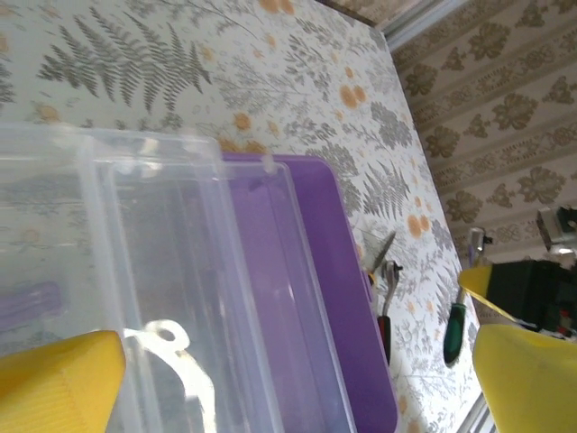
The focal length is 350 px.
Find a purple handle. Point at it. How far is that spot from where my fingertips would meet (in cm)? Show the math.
Where the fingertips would meet: pixel (298, 345), depth: about 9.4 cm
Purple handle: pixel (32, 302), depth: about 22.1 cm
Ahead = object depth - fingertip depth = 22.1 - 9.4 = 12.7 cm
Right of the fingertips: about -16.7 cm
Down from the fingertips: about 2.0 cm
Straight-line distance = sqrt(ahead^2 + right^2 + down^2) = sqrt(12.7^2 + (-16.7)^2 + 2.0^2) = 21.1 cm
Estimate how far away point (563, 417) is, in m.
0.064
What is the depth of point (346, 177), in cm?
49.4
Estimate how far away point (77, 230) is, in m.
0.249
